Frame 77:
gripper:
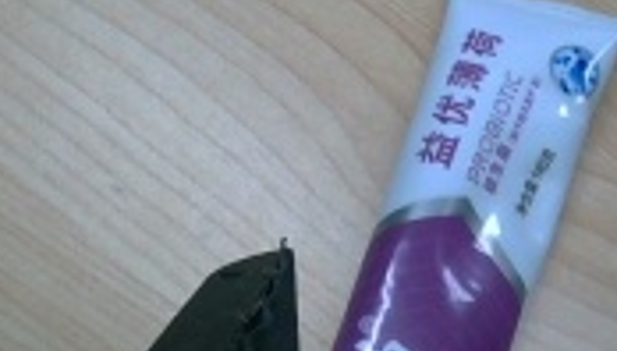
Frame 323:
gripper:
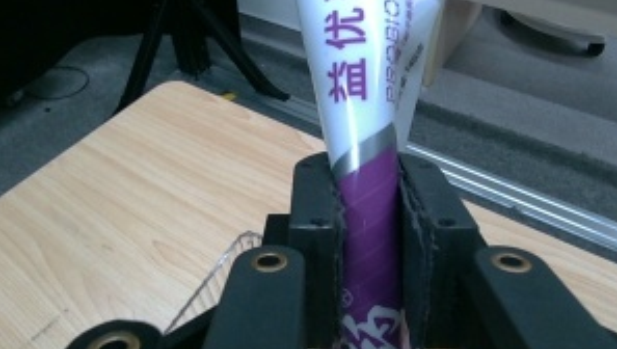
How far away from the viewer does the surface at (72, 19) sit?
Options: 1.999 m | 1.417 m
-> 1.417 m
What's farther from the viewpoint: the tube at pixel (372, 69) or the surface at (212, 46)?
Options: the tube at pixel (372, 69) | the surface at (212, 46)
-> the surface at (212, 46)
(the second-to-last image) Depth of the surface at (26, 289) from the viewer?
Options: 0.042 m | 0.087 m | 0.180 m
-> 0.180 m
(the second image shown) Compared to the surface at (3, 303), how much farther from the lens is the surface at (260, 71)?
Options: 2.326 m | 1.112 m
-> 1.112 m
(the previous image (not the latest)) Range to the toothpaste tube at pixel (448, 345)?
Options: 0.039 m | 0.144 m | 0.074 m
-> 0.144 m
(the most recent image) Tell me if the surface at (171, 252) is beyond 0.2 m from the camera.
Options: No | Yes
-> Yes
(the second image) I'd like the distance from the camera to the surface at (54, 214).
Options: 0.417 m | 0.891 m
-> 0.417 m
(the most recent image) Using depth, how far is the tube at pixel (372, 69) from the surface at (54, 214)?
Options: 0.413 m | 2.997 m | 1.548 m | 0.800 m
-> 0.413 m
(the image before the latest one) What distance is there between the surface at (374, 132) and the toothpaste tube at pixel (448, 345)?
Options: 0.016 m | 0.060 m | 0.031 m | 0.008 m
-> 0.060 m
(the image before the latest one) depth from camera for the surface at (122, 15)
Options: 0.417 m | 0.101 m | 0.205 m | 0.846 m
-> 0.205 m
